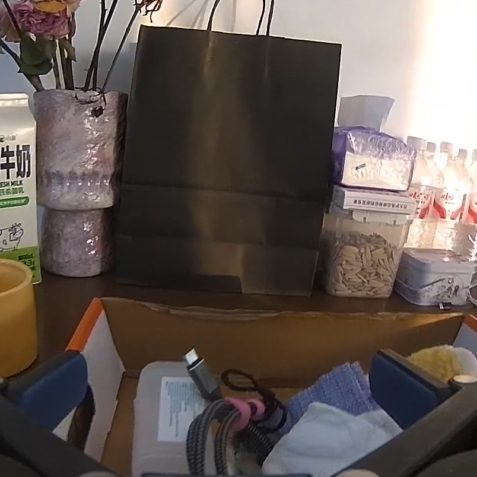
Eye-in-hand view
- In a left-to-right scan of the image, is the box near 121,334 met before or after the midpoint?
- before
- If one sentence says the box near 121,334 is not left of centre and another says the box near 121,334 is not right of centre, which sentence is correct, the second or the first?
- the second
